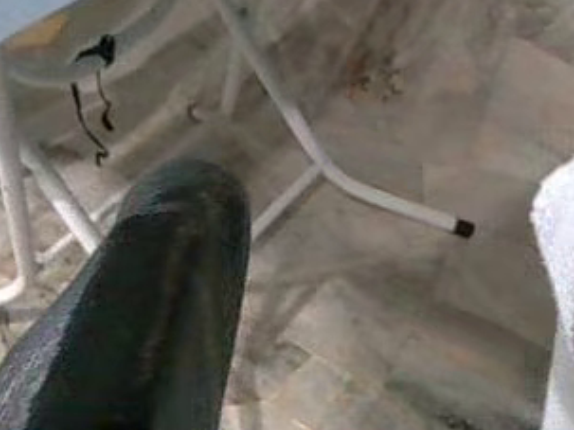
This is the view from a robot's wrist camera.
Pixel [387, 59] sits 55.9 inches from the camera.
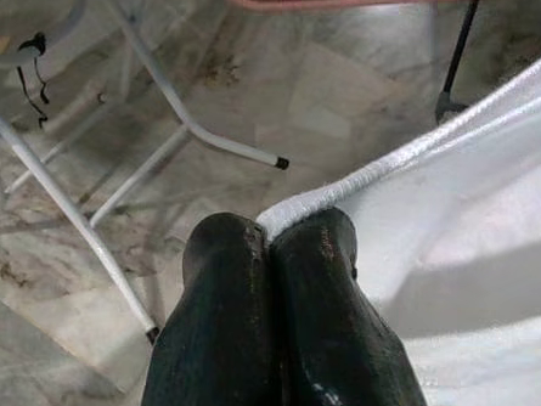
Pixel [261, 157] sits 41.7 inches from the camera.
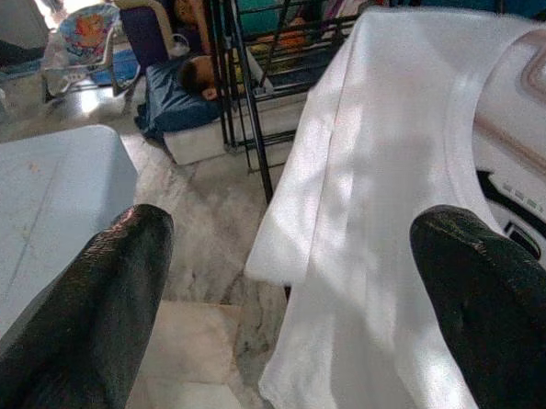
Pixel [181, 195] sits 50.7 inches from the camera.
